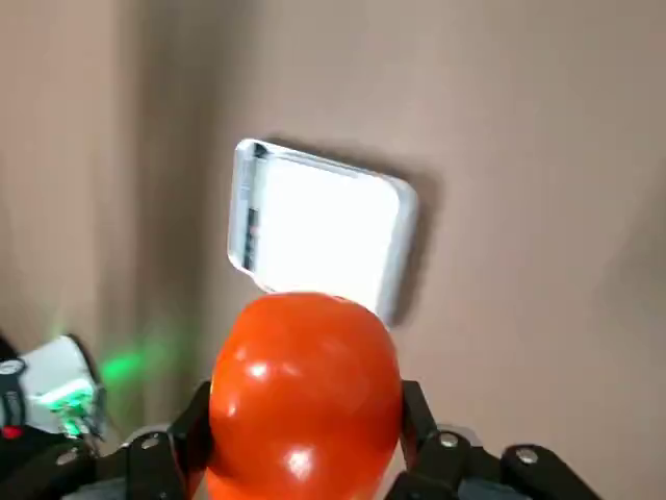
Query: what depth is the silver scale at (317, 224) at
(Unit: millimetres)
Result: 363mm
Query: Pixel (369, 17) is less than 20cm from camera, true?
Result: No
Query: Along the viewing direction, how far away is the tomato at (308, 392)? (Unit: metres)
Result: 0.119m
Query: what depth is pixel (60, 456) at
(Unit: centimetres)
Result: 9.5cm
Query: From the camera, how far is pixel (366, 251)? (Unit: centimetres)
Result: 34.1cm
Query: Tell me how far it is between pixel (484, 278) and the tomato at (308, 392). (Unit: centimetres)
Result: 23.9cm
